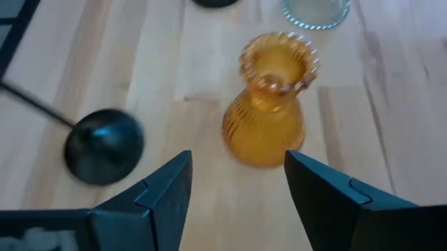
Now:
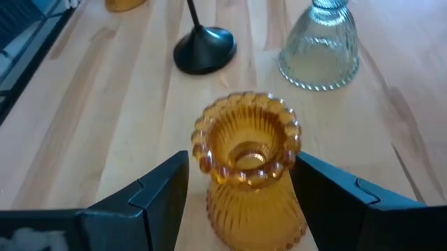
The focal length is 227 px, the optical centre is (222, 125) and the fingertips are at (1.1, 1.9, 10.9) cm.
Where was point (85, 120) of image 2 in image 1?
[107, 41]
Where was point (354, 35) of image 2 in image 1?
out of view
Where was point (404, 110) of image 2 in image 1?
[375, 48]
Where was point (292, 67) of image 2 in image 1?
[294, 7]
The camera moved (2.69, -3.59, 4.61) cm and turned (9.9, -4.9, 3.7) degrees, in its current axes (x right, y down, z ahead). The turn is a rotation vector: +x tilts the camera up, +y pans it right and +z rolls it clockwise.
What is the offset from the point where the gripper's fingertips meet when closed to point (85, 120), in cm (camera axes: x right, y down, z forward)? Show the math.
Match in image 1: (107, 41)
Lens distortion: small
Corrected for the turn = (107, 41) rotated by (-9.9, 4.9, -3.7) degrees = (131, 92)
Disparity in x = 131 − 85 = 46 px
Pixels from centre = 131 − 222 = -91 px
Depth = (focal length × move right − pixels from centre × move ahead) ÷ disparity = (227 × 2.69 − (-91) × 4.61) ÷ 46 = (610.63 − (-419.51)) ÷ 46 = 1030.14 ÷ 46 = 22.4 cm
Right of the camera = (x − centre x) × depth ÷ focal length = (85 − 222) × 22.4 ÷ 227 = -13.5 cm
Down from the camera = (y − centre y) × depth ÷ focal length = (120 − 125) × 22.4 ÷ 227 = -0.5 cm
From the fingertips = (right, down, depth) − fingertips = (-13.5, -0.5, 22.4) − (1.1, 1.9, 10.9) = (-14.6, -2.4, 11.5) cm
Would closing now pinch that exact spot? no
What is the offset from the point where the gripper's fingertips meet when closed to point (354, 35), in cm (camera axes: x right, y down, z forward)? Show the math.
Match in image 1: out of view, so can't triangulate
Estimated depth ≈ 18.3 cm
Right of the camera ≈ 10.8 cm
Down from the camera ≈ -7.4 cm
From the fingertips = (right, down, depth) − fingertips = (10.8, -7.4, 18.3) − (1.1, 1.9, 10.9) = (9.7, -9.3, 7.4) cm
Would closing now pinch that exact spot? no
